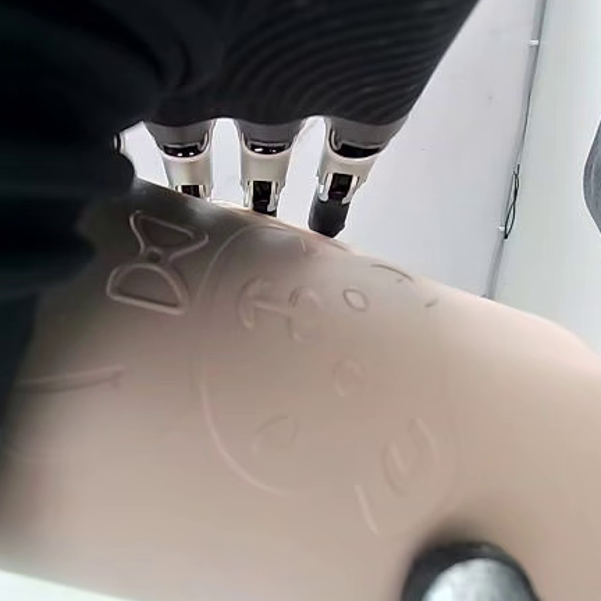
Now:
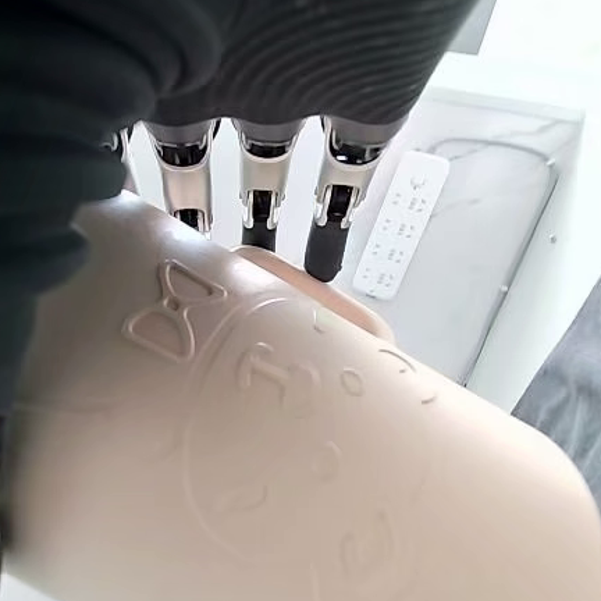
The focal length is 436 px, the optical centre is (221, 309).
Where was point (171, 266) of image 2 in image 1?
moved
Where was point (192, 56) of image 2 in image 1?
on the gripper
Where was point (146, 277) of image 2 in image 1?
moved
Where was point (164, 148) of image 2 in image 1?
on the gripper
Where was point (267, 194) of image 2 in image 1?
on the gripper
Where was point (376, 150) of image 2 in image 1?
on the gripper
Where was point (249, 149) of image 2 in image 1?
on the gripper
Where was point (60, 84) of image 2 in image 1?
on the gripper
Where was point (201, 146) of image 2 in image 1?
on the gripper
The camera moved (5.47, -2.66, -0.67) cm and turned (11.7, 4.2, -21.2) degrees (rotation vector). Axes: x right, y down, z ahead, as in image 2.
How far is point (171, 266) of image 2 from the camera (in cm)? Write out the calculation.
Same point in image 1: it moved, so can't triangulate
Depth: about 9.5 cm
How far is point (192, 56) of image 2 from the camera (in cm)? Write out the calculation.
Same point in image 1: it moves with the camera, so can't triangulate
Depth: about 6.2 cm
